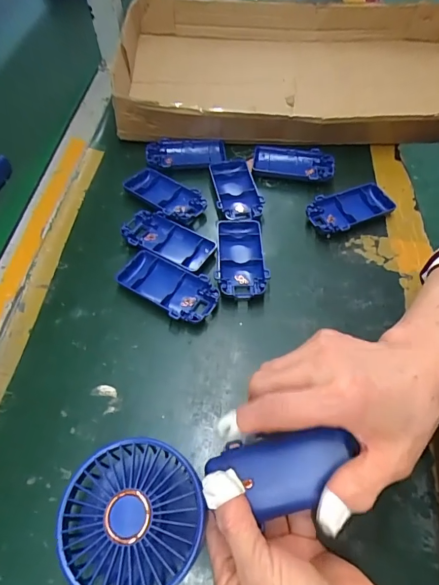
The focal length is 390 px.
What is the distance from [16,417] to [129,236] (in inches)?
7.42

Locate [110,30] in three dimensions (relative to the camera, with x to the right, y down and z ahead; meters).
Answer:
(-0.165, -0.398, 0.590)

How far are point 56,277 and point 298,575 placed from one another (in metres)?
0.316

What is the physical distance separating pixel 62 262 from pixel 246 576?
31.3 cm

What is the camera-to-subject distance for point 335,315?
1.178 feet

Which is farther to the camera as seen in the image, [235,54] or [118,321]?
[235,54]

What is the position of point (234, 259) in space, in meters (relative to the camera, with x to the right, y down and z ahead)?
(0.016, -0.033, 0.391)

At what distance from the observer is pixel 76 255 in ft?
1.293

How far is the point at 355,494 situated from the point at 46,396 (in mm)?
238

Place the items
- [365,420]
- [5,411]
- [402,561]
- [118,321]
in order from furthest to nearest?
[118,321]
[5,411]
[402,561]
[365,420]

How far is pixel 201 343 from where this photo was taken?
13.38 inches

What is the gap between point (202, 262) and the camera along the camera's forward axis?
1.235ft

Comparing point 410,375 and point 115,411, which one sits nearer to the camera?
point 410,375

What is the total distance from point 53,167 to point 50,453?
33.3cm

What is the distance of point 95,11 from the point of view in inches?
22.61

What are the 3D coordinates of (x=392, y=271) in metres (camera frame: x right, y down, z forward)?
(0.172, -0.020, 0.386)

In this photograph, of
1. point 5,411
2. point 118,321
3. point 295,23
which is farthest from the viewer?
point 295,23

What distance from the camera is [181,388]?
12.51 inches

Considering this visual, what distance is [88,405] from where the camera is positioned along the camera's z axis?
0.307 m

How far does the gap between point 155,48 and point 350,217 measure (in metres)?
0.490

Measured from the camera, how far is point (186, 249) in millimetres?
393

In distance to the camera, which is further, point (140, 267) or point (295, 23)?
point (295, 23)

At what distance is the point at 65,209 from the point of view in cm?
43.2
